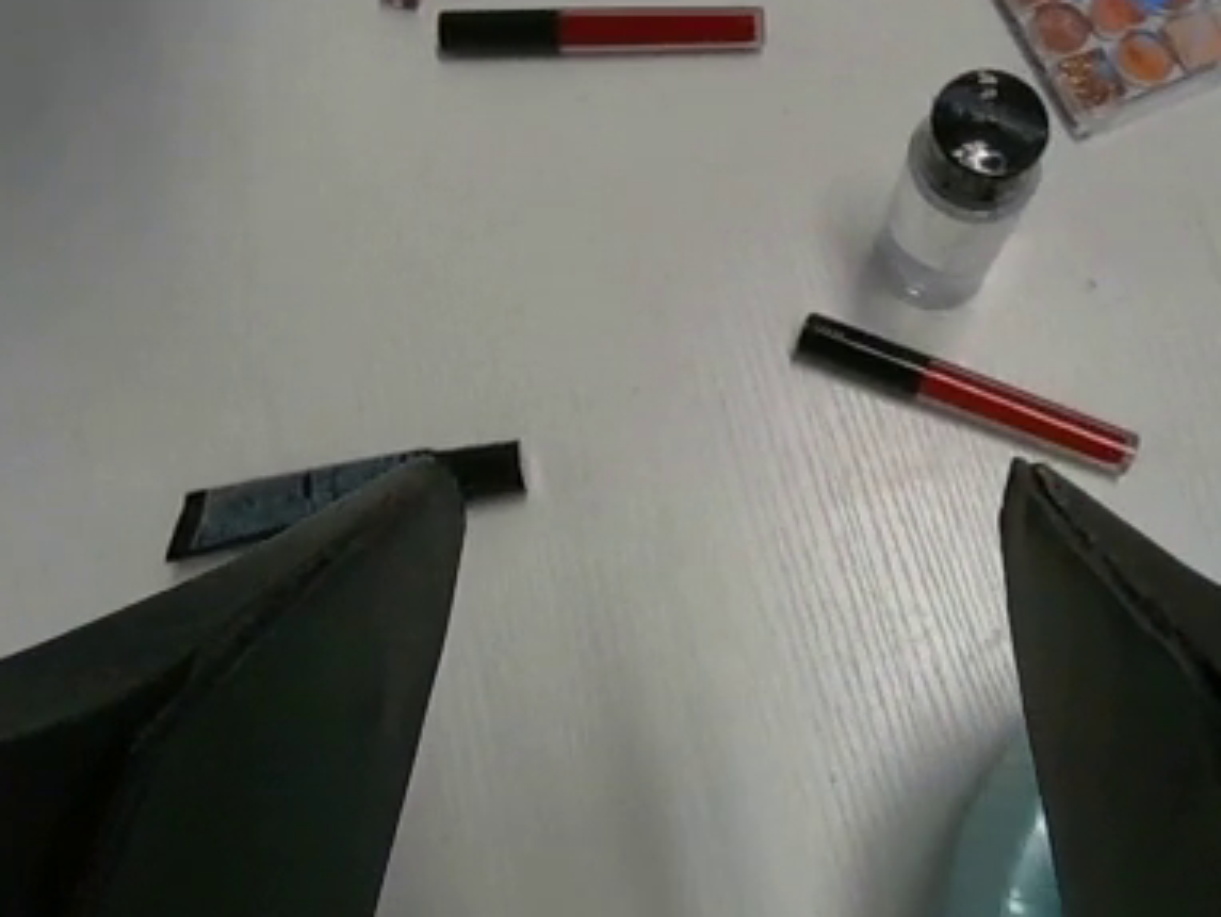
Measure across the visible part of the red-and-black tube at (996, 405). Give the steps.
Real size ~ 10.4 cm
Opposite edges: (800, 333), (1132, 456)
Size in pixels = sqrt((1132 - 800)**2 + (456 - 333)**2) = 354 px
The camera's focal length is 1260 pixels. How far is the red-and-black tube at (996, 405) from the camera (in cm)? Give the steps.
Distance = focal length * real size / size in pixels = 1260 * 10.4 / 354 = 37.0 cm
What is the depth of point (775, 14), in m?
0.414
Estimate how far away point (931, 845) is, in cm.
33.8
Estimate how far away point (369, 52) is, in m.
0.403
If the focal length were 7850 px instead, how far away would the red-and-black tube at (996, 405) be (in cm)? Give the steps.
Distance = focal length * real size / size in pixels = 7850 * 10.4 / 354 = 230.6 cm
